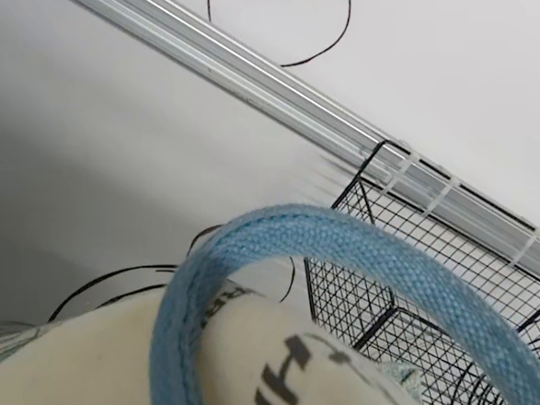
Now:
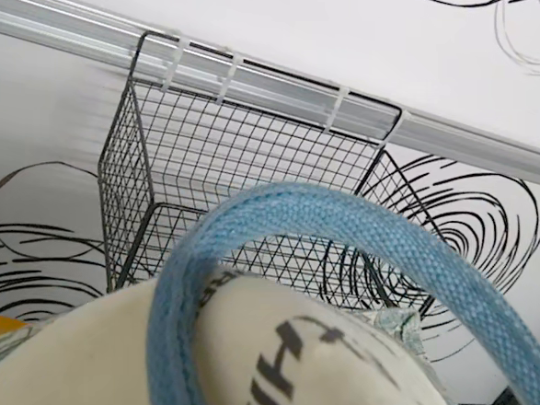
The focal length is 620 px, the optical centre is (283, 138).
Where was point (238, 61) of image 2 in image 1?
[455, 183]
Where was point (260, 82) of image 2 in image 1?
[467, 207]
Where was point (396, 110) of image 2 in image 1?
out of view
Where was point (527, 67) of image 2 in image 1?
out of view
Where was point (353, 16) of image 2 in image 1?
out of view
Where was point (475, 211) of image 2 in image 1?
out of view
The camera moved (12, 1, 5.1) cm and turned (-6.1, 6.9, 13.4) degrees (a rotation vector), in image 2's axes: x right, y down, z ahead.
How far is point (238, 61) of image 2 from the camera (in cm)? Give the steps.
In image 1: (455, 183)
Lens distortion: small
With the camera's turn undone = (455, 183) rotated by (6.1, -6.9, -13.4) degrees = (376, 86)
Shift in x = 376 - 238 = 138 px
Pixels from centre = 376 - 283 = 93 px
Depth = (focal length × move right - pixels from centre × move ahead) / shift = (620 × 12 - 93 × 5.1) / 138 = (7440 - 474.3) / 138 = 6965.7 / 138 = 50.5 cm
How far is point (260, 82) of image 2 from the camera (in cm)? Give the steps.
In image 1: (467, 207)
Lens distortion: small
With the camera's turn undone = (467, 207) rotated by (6.1, -6.9, -13.4) degrees = (391, 106)
Shift in x = 391 - 260 = 131 px
Pixels from centre = 391 - 283 = 108 px
Depth = (focal length × move right - pixels from centre × move ahead) / shift = (620 × 12 - 108 × 5.1) / 131 = (7440 - 550.8) / 131 = 6889.2 / 131 = 52.6 cm
